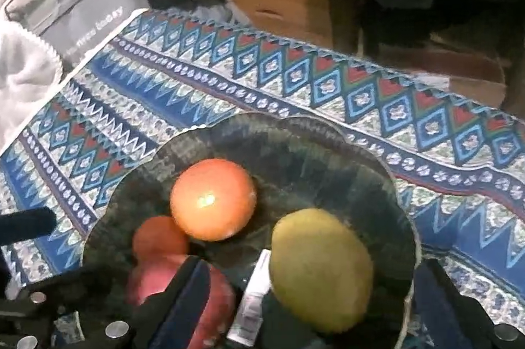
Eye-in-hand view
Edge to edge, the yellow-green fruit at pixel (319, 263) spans 6 centimetres.
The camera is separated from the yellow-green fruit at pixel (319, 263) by 18 centimetres.
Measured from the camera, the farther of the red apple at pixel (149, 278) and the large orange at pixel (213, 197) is the large orange.
